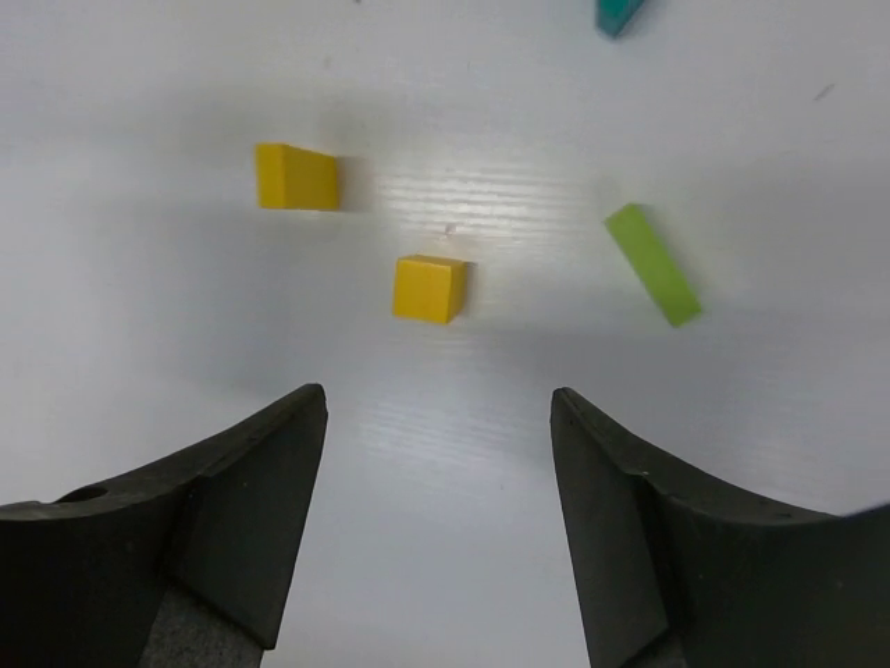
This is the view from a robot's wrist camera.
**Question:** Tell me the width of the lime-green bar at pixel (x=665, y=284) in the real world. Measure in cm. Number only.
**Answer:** 1.3

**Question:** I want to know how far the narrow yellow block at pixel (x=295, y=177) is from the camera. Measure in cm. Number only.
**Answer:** 21.5

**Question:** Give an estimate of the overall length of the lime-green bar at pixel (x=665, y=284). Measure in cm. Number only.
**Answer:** 4.8

